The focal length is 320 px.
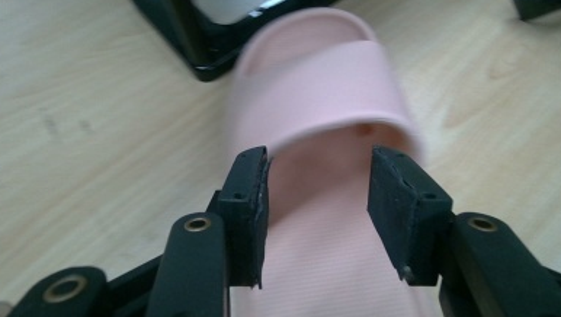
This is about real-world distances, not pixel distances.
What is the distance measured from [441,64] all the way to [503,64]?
1.75 inches

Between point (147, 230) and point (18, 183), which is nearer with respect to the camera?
point (147, 230)

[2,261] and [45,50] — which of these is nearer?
[2,261]

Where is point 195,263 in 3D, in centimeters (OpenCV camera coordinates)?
(-1.6, 1.9, 5.9)

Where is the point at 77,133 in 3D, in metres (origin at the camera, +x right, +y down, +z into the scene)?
(-0.144, -0.018, 0.226)

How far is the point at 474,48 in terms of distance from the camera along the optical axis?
0.232 metres

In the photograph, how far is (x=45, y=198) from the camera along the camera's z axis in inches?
8.08

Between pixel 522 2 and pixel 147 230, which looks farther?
pixel 522 2

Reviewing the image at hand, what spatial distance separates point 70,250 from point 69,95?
12.1cm

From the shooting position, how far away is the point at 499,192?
0.184m

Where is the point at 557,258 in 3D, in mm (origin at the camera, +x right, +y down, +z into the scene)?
(149, 54, 167)

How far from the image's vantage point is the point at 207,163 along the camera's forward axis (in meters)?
0.207

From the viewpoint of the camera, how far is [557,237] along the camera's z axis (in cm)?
17.1

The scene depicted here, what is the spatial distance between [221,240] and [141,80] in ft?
0.706

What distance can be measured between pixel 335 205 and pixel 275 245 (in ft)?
0.138

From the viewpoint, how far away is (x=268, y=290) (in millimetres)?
171

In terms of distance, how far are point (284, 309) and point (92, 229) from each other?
4.93 inches

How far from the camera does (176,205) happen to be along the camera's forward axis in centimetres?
19.6

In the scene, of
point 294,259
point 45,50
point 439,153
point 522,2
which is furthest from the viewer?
point 45,50

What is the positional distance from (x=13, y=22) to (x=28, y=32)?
2.3cm

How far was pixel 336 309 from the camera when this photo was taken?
6.48 inches

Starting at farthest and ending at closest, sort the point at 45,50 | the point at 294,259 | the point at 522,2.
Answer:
1. the point at 45,50
2. the point at 522,2
3. the point at 294,259

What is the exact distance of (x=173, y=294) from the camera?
5.2cm
